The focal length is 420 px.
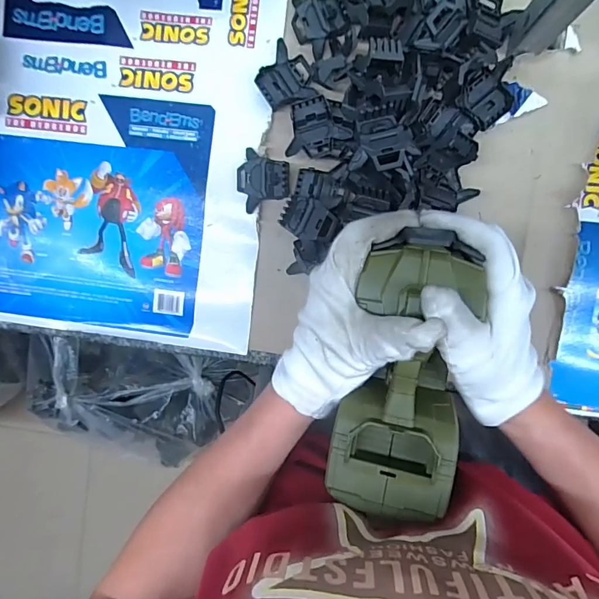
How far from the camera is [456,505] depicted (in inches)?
10.71

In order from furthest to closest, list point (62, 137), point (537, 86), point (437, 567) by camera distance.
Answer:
point (62, 137)
point (537, 86)
point (437, 567)

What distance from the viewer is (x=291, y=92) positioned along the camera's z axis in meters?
0.448

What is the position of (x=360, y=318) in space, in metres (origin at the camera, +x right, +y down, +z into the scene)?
(0.038, 0.012, 0.263)

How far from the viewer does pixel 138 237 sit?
1.594ft

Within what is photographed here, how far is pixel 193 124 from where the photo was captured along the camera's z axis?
0.470 m

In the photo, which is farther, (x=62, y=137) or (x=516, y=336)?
(x=62, y=137)

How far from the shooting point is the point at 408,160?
0.399 meters

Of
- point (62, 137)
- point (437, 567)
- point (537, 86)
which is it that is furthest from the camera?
point (62, 137)

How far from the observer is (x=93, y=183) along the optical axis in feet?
1.587

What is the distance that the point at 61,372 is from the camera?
93.8 centimetres

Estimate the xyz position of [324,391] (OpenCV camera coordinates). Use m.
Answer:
(0.017, 0.063, 0.292)

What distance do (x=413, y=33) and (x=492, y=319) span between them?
0.336m

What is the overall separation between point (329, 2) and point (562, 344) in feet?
1.409

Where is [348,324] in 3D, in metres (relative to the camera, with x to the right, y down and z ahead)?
(0.030, 0.016, 0.265)

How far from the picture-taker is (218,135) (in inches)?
18.35

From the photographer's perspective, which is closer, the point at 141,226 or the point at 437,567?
the point at 437,567

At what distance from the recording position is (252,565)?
8.14 inches

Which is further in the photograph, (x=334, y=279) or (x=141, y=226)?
(x=141, y=226)

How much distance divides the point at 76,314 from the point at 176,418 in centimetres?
53.6

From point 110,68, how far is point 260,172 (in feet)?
0.687

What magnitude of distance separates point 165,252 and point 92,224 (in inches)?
3.58

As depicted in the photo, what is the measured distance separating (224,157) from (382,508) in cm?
37.3
